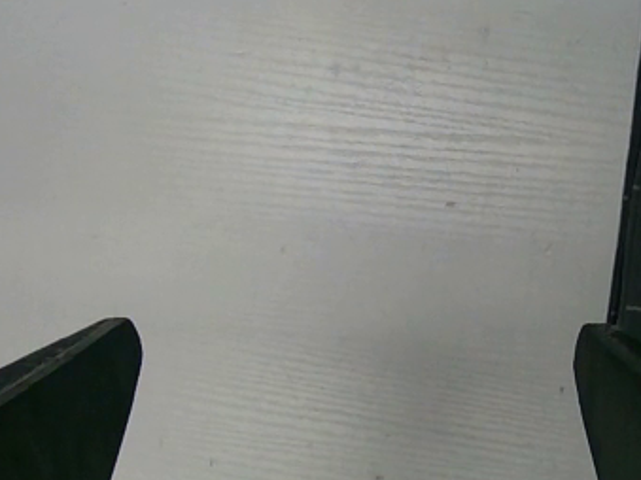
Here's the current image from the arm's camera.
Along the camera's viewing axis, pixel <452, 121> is 311 mm out.
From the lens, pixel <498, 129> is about 309 mm away.
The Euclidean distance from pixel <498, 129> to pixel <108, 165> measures 171 mm.
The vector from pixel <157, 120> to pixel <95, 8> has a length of 56 mm.
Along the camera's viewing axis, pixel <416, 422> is 319 mm out.
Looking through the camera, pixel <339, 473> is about 325 mm away.
